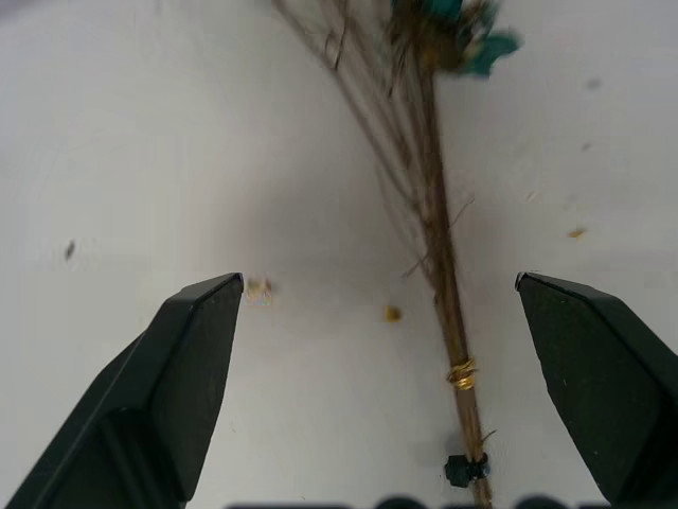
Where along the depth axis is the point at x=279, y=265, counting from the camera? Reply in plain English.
From the viewpoint of this photo, the point at x=279, y=265 is 15.8 cm away.
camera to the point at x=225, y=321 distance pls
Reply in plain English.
The camera sees the point at x=225, y=321 at a depth of 9.3 cm.
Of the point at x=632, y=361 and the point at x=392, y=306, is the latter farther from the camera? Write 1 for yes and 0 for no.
1
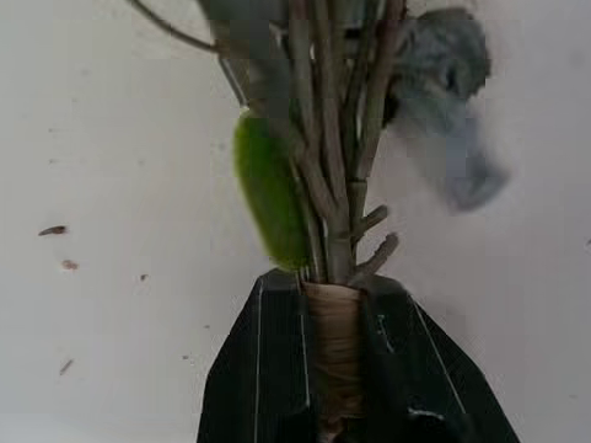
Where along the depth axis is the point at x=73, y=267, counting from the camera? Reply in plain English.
From the viewpoint of this photo, the point at x=73, y=267 is 12.5 cm away.
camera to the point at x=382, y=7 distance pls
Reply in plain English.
The camera sees the point at x=382, y=7 at a depth of 8.4 cm.
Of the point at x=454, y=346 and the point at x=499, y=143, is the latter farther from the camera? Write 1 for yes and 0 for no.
1
